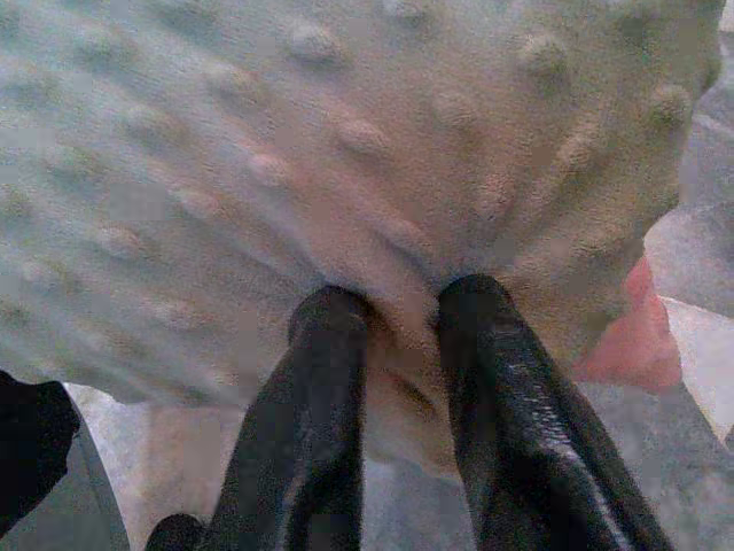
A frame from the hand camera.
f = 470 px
(1) If you measured straight from the point at (x=115, y=342) to the point at (x=12, y=134) with a ruler, what would you get?
1) 0.203 metres 2) 0.422 metres 3) 0.047 metres 4) 0.098 metres
Solution: 3
(2) Does the point at (x=115, y=342) lie farther from the camera than the point at (x=419, y=46)?
1) No 2) Yes
Solution: 2
(3) How far is the point at (x=570, y=276) from me, looking through this camera?
1) 0.194 metres 2) 0.376 metres 3) 0.730 metres 4) 0.100 metres
Solution: 4
(4) How far does the camera sit from the point at (x=12, y=134)?
1) 0.054 metres 2) 0.032 metres 3) 0.093 metres 4) 0.019 metres
Solution: 3
(5) Which is nearest the camera out of the point at (x=37, y=363) and the point at (x=249, y=243)?
1) the point at (x=37, y=363) 2) the point at (x=249, y=243)
Solution: 2
(6) What is the depth value of the point at (x=258, y=40)?
1) 0.083 metres 2) 0.040 metres
Solution: 1
